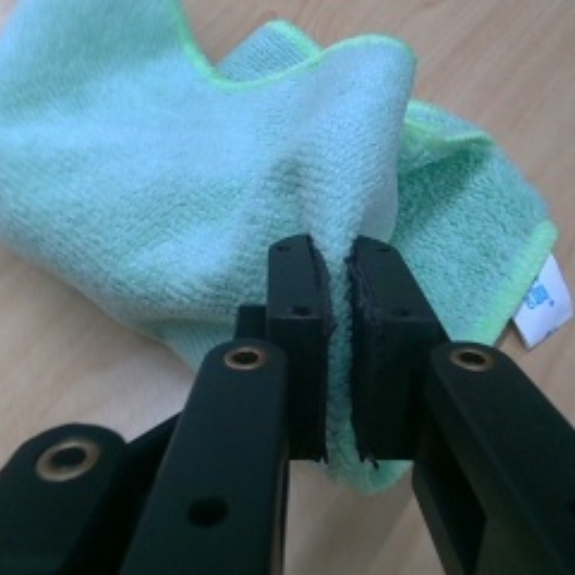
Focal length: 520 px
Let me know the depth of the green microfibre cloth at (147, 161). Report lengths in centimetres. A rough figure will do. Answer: Approximately 16 centimetres.
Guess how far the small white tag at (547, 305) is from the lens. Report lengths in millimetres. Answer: Approximately 163 millimetres.
